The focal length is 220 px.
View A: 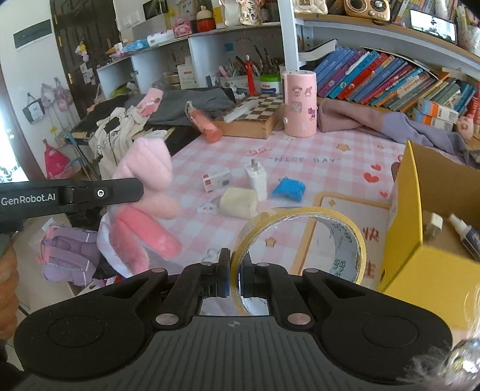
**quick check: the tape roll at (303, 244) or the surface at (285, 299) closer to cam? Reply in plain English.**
Should be the surface at (285, 299).

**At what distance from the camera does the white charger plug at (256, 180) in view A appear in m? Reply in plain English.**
It's 0.347 meters away.

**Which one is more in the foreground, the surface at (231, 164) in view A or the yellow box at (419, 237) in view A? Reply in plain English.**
Looks like the yellow box at (419, 237) in view A.

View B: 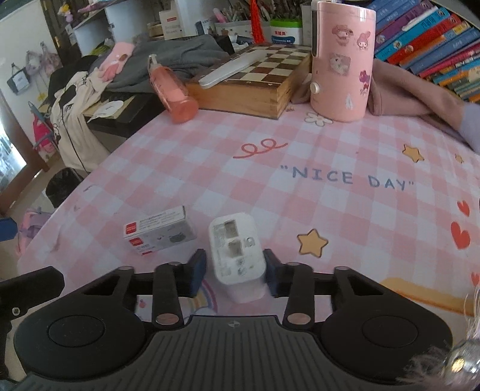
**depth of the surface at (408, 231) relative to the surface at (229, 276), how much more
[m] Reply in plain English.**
The surface at (408, 231) sits 0.043 meters further back.

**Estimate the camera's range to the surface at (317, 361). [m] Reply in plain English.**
It's roughly 0.039 meters from the lens.

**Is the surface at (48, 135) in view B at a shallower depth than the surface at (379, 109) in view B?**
no

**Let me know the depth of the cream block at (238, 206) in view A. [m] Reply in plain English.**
It's roughly 0.338 meters from the lens.

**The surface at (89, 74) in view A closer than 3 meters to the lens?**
yes

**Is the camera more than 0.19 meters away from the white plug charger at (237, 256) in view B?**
no

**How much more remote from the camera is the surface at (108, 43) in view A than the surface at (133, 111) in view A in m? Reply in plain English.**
It's 0.397 meters farther away.

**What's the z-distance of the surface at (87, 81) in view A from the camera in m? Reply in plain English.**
The depth is 1.534 meters.

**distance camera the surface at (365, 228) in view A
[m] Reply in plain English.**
About 0.294 meters.

